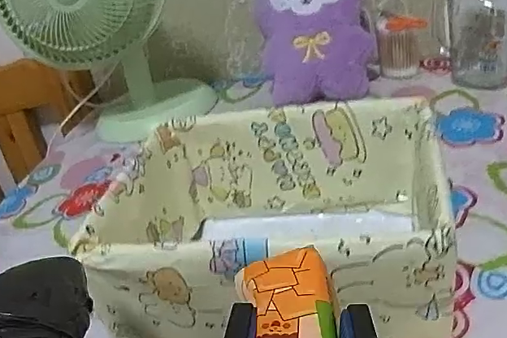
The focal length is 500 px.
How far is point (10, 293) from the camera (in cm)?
15.5
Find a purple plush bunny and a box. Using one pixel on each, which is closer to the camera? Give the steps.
Purple plush bunny: at (317, 53), depth: about 57.1 cm
Box: at (159, 283), depth: about 23.6 cm
Depths: 23.6 < 57.1
Closer to the camera: box
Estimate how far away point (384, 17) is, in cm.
62.5
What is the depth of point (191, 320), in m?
0.25
